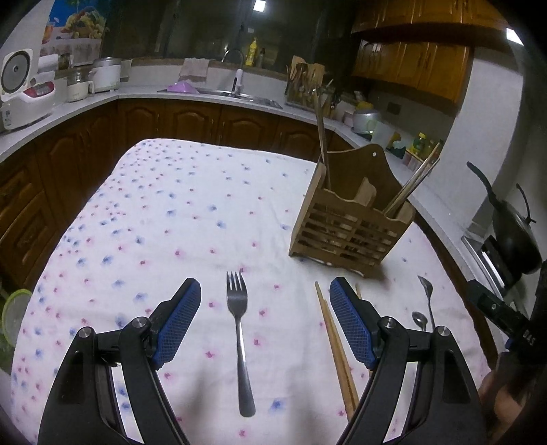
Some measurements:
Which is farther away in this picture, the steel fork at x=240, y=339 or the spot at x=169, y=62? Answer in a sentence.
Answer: Looking at the steel fork at x=240, y=339 and the spot at x=169, y=62, the one further back is the spot at x=169, y=62.
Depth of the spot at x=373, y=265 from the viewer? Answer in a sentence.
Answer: Measured from the camera, the spot at x=373, y=265 is 29.3 cm away.
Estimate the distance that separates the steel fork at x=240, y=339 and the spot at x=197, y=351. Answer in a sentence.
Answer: The actual distance between the steel fork at x=240, y=339 and the spot at x=197, y=351 is close to 4.6 cm.
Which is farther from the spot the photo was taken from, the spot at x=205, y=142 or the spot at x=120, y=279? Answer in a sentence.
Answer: Depth comparison of the spot at x=205, y=142 and the spot at x=120, y=279: the farther is the spot at x=205, y=142.
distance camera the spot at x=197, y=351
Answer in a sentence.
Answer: Relative to the camera, the spot at x=197, y=351 sits at a depth of 17.2 cm.
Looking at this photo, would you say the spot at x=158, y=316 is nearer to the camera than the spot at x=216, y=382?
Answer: Yep
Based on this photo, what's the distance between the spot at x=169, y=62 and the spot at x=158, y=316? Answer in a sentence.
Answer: The actual distance between the spot at x=169, y=62 and the spot at x=158, y=316 is close to 192.9 cm.
